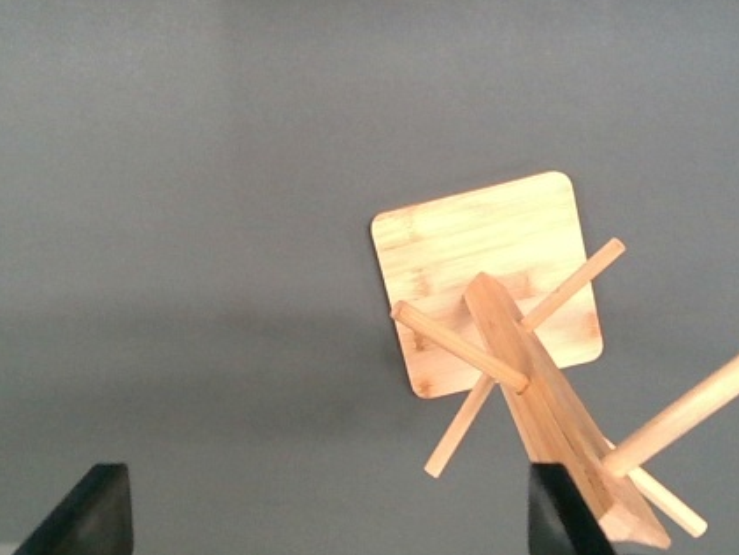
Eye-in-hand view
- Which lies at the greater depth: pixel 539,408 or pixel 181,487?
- pixel 181,487
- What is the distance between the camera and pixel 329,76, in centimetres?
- That's 52.4 cm.
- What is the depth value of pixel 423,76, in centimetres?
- 52.3 cm from the camera.
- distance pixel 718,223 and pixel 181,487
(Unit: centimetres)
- About 50.7 cm apart.
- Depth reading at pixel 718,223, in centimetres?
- The camera is 54.7 cm from pixel 718,223.
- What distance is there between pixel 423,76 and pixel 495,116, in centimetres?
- Straight line: 6.5 cm.
